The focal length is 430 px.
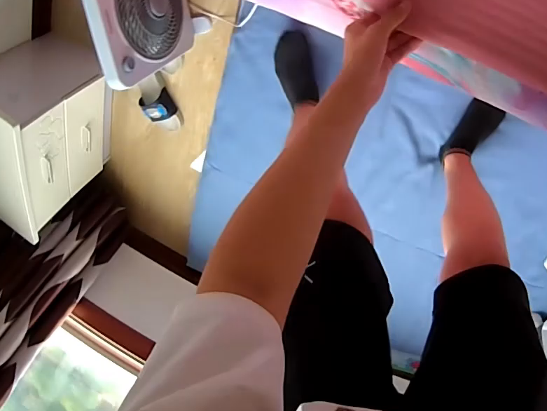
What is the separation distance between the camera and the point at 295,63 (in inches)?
39.47

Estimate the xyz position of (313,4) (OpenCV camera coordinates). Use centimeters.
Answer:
(4.9, -27.3, 54.2)

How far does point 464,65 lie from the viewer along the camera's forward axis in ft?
1.69

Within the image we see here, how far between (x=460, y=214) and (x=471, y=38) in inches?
14.99

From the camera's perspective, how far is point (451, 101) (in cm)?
99.6

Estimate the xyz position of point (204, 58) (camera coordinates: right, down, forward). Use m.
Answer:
(-0.213, -0.420, 1.197)

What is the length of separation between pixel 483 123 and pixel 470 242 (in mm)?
470

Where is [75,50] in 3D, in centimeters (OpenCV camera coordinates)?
(-68.3, -48.0, 126.3)

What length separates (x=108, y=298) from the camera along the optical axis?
156.9 centimetres

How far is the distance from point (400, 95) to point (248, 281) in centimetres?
79.9

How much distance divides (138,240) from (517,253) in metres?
1.51

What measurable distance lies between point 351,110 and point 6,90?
1.28 meters

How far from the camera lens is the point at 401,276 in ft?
4.48

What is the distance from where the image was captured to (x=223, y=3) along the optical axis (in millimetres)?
1069

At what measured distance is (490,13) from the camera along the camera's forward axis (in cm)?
44.3

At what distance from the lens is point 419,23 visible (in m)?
0.49

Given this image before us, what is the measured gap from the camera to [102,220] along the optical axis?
1581mm
